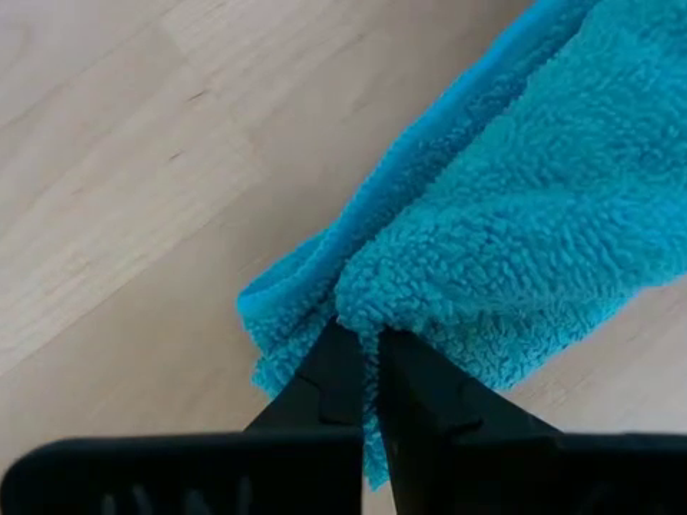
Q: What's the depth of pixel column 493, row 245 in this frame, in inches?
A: 3.6in
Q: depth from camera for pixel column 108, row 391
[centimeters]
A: 10.3cm
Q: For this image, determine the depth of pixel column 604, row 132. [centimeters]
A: 9.5cm
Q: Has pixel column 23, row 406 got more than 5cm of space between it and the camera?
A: yes
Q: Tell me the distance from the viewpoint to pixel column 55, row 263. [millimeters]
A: 100mm
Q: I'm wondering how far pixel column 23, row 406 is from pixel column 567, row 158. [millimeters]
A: 131mm
